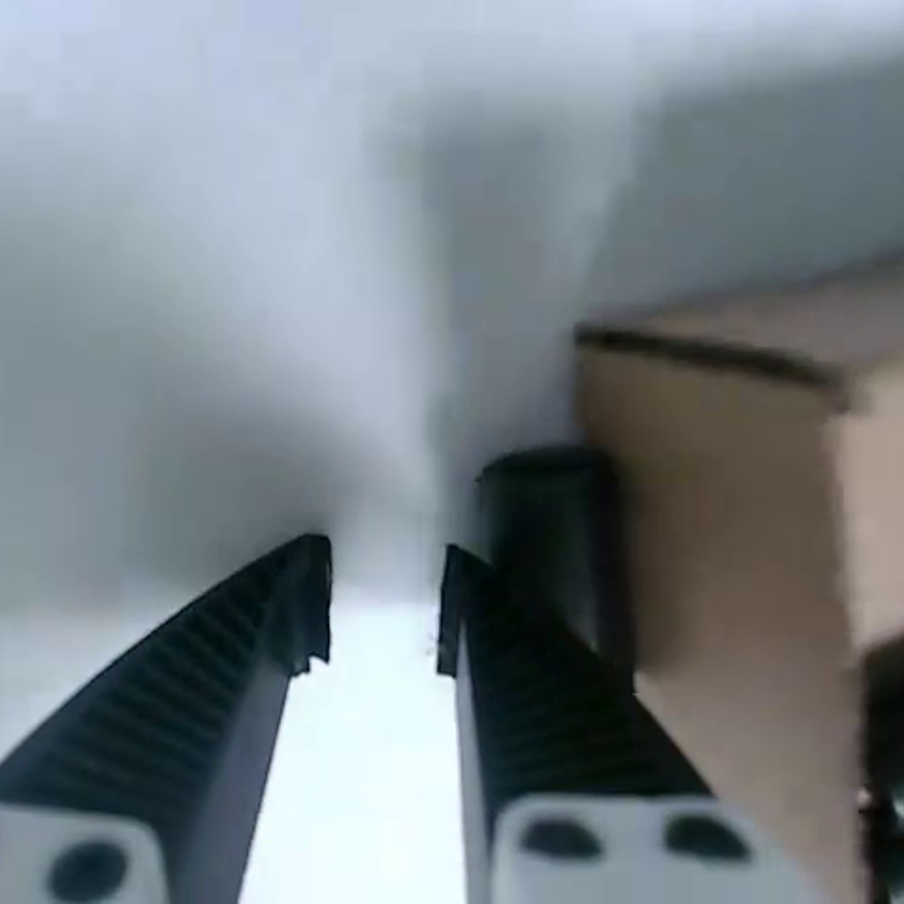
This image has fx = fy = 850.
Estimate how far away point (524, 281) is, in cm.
11.5
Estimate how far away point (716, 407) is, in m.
0.102
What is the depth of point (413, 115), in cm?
10.5
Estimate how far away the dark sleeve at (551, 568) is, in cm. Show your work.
Actual size ≈ 1.8 cm
Edge pixels: (504, 574), (624, 561)
Size in pixels = √((624 - 504)² + (574 - 561)²) = 121 px
Depth = focal length · actual size / size in pixels = 850 · 1.8 / 121 = 12.6 cm
